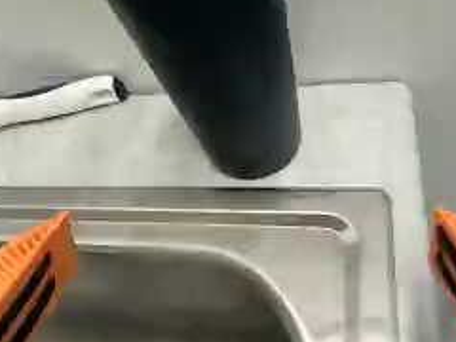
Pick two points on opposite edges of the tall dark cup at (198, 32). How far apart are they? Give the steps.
Actual size ~ 7.5 cm
Endpoints: (136, 42), (286, 20)
Size in the image = sqrt((286 - 136)**2 + (42 - 20)**2) = 152 px
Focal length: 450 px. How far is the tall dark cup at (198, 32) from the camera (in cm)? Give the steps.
Depth = focal length * actual size / size in the image = 450 * 7.5 / 152 = 22.2 cm
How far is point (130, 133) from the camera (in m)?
0.362
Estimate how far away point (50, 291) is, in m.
0.164
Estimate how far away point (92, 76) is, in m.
0.381
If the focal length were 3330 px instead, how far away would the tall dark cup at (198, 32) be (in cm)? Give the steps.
Depth = focal length * actual size / size in the image = 3330 * 7.5 / 152 = 164.3 cm
